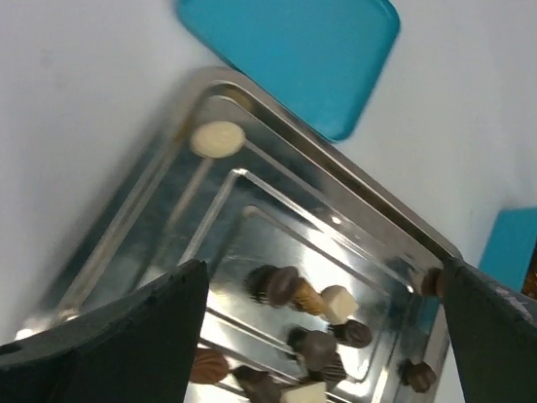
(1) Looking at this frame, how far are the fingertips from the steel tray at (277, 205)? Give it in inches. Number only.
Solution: 8.2
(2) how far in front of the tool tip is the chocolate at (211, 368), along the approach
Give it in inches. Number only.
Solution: 0.8
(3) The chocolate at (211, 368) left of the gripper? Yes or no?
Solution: yes
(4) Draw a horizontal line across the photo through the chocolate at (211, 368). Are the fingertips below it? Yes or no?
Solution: no
